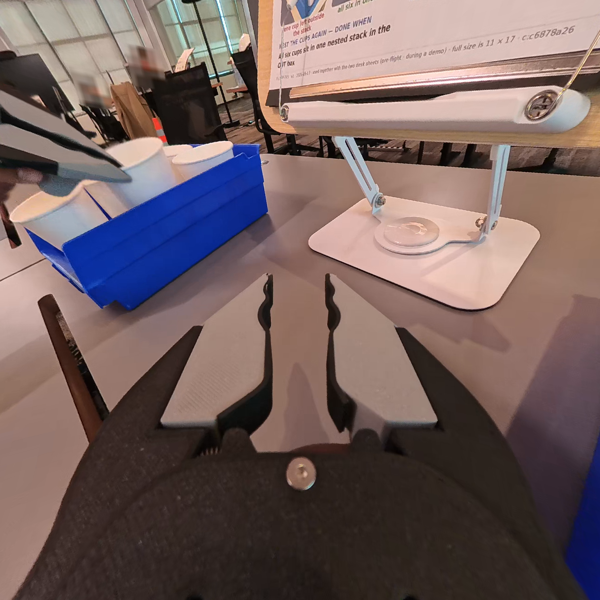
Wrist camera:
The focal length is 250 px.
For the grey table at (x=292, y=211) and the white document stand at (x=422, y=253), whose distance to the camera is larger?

grey table

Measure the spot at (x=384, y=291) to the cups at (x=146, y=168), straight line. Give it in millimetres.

296

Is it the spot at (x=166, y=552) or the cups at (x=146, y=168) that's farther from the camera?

cups at (x=146, y=168)

